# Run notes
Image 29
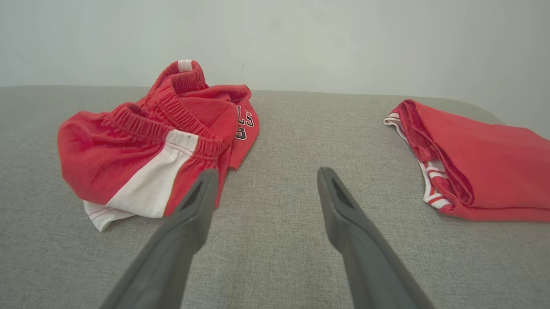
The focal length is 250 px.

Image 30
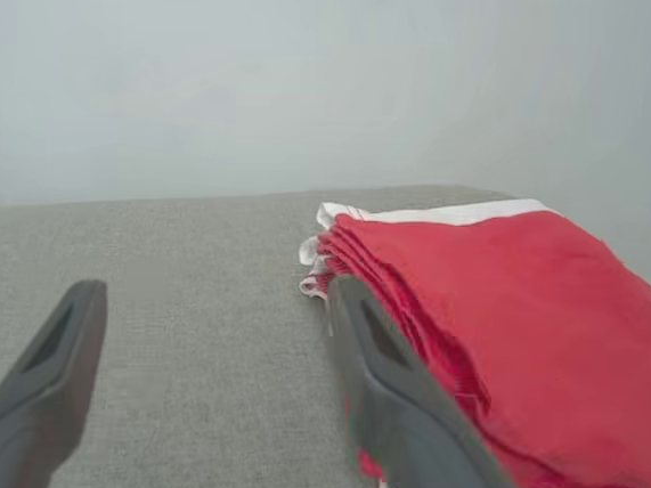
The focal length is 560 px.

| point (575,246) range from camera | 29.9 cm. |
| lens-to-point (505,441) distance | 18.6 cm. |
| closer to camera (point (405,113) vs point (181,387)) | Point (181,387). |
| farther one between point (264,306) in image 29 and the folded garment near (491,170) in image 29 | The folded garment near (491,170) in image 29. |
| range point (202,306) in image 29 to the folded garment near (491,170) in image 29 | 27.0 cm. |
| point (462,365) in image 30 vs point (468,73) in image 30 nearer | Point (462,365) in image 30. |
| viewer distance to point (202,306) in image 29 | 15.9 cm. |
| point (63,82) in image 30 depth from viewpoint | 50.7 cm. |
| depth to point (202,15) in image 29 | 55.9 cm. |
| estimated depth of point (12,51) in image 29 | 63.0 cm. |
